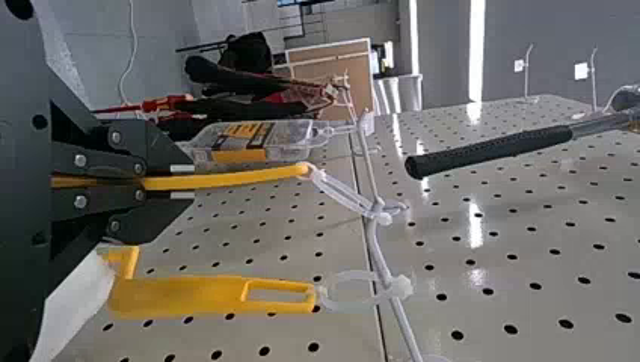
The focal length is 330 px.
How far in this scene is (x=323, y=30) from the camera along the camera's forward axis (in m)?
2.870

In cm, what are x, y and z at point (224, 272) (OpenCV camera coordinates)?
(-8.1, 7.4, 26.2)

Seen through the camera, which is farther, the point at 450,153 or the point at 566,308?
the point at 450,153

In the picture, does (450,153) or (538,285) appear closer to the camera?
(538,285)

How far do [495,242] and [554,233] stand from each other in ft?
0.148

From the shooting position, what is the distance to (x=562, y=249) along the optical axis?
0.228 meters

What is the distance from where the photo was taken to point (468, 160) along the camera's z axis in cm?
25.8

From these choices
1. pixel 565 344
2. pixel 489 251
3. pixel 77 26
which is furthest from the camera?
pixel 77 26

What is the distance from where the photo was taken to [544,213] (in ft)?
0.885

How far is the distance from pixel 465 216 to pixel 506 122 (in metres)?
0.315

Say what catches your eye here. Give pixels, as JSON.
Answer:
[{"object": "white hook", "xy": [378, 219]}, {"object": "paint roller", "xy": [210, 294]}]

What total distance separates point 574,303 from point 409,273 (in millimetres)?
94

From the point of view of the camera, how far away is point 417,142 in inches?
19.08

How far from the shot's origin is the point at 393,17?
2867mm

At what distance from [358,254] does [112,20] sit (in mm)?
1570

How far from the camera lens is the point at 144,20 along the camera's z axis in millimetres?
1549

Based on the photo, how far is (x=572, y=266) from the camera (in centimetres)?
21.2

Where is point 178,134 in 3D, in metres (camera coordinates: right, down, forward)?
(-0.199, -0.061, 0.445)
